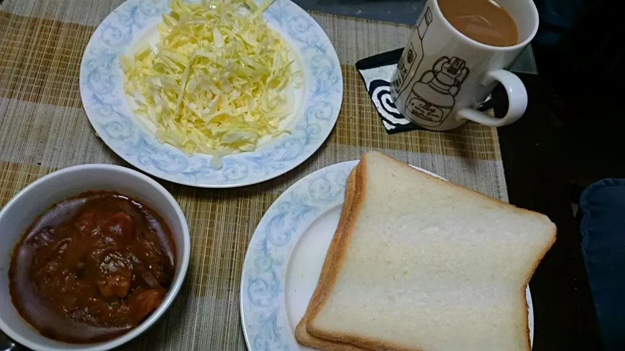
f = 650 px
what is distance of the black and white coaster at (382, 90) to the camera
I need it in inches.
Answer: 21.5 in
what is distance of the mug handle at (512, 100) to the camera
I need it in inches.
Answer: 17.6 in
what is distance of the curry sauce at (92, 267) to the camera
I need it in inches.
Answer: 14.8 in
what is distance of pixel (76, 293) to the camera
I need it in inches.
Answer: 14.7 in
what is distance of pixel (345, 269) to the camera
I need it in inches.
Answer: 17.1 in
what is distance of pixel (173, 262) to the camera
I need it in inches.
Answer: 15.6 in
